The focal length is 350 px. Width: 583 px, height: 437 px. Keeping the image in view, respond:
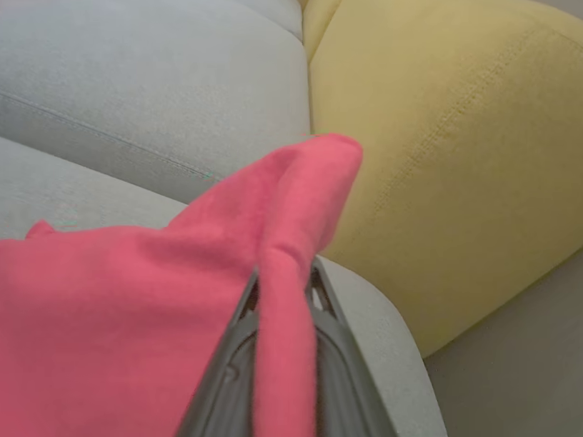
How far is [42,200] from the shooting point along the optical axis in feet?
0.86

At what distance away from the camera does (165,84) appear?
1.707 ft

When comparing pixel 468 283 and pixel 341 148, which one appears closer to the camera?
pixel 341 148

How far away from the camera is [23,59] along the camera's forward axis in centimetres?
43.0

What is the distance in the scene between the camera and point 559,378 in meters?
0.46

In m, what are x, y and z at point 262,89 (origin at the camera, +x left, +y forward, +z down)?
(0.057, 0.698, -0.251)

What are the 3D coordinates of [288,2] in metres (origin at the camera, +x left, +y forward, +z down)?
(0.014, 1.883, -1.128)

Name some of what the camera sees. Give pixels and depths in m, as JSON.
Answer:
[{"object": "yellow backrest", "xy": [468, 131], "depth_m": 0.380}]

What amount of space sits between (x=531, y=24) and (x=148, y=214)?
0.42 m

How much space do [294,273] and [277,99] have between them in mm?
670

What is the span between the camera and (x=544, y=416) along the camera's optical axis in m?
0.46

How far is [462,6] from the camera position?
1.517 feet

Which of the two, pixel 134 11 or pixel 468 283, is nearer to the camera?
pixel 468 283

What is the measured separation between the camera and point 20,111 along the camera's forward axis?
1.326 feet

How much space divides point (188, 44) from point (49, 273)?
643 mm

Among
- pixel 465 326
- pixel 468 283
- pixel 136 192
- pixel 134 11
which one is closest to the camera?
pixel 136 192

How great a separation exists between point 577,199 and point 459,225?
5.27 inches

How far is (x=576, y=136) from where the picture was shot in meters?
0.37
